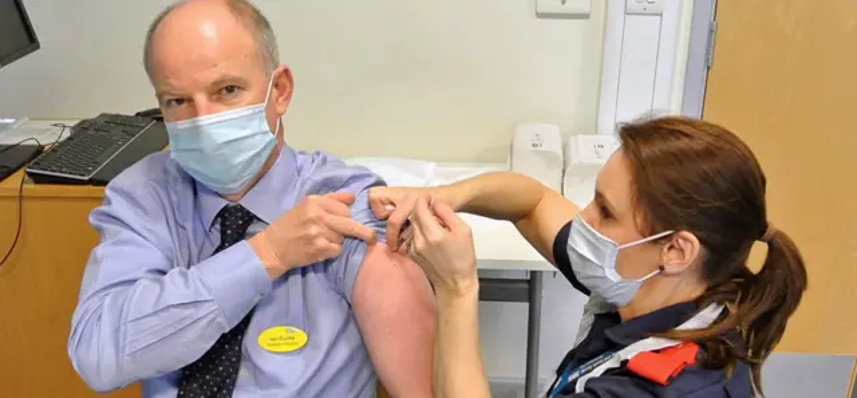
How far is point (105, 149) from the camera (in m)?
2.21
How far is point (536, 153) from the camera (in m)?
2.31
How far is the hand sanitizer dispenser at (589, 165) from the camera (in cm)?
229.3
